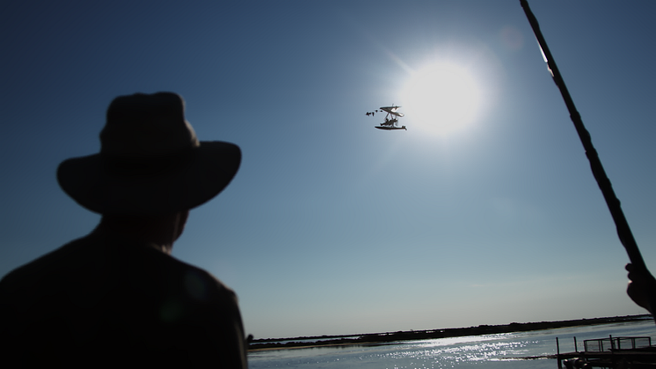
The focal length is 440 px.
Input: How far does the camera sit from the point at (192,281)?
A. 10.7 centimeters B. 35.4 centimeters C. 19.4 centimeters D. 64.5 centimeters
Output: D
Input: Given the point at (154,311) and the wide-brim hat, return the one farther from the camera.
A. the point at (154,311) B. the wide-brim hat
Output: B
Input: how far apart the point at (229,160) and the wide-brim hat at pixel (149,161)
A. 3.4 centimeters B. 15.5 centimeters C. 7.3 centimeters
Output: B
